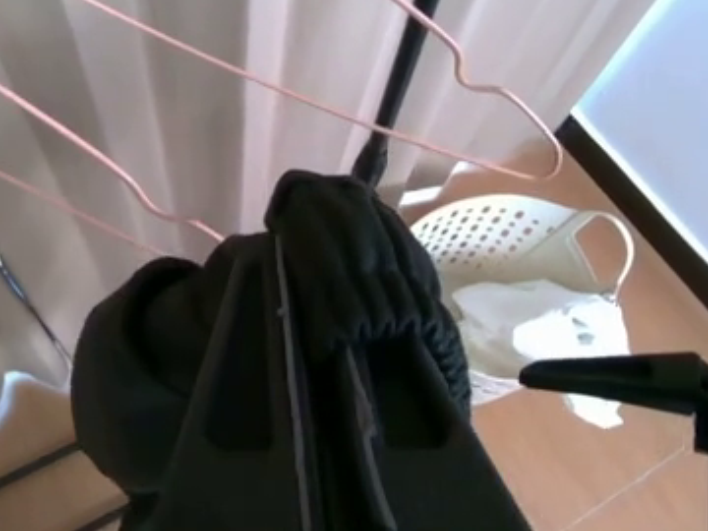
Need the closer of pixel x=594, y=65 and pixel x=207, y=48 to the camera.

Pixel x=207, y=48

For the log: distance between pixel x=594, y=65 and pixel x=207, y=48?

~1.126 metres

Can you see whether pixel x=557, y=120 or pixel x=431, y=65 is farther from the camera?

Pixel x=557, y=120

In three-dimensional space, how far apart are pixel x=431, y=65 and pixel x=557, y=120?

~0.763 metres

At what distance from the camera does pixel x=264, y=99 appear?

~0.937 metres

